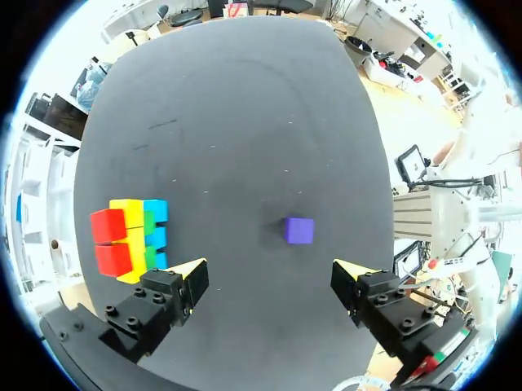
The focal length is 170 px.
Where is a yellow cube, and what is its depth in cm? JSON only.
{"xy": [133, 207], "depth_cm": 14.3}
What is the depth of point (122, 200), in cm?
13.2
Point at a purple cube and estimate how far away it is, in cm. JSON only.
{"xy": [299, 228], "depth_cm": 19.8}
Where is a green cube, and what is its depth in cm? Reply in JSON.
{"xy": [149, 224], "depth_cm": 17.5}
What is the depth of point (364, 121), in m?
0.251
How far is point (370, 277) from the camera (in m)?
0.069
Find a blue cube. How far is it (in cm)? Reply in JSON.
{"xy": [158, 207], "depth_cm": 20.0}
